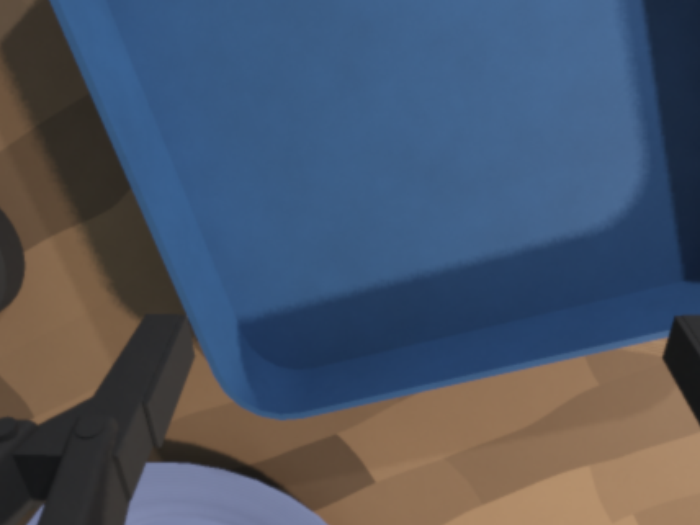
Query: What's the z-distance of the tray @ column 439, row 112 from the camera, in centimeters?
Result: 32.3cm
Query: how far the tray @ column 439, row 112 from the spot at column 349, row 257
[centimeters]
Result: 9.2cm
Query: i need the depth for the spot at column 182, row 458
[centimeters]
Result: 42.2cm
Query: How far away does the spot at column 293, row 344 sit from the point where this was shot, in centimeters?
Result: 37.9cm
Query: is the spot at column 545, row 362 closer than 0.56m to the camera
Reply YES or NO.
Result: YES
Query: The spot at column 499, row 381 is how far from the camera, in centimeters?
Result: 38.0cm
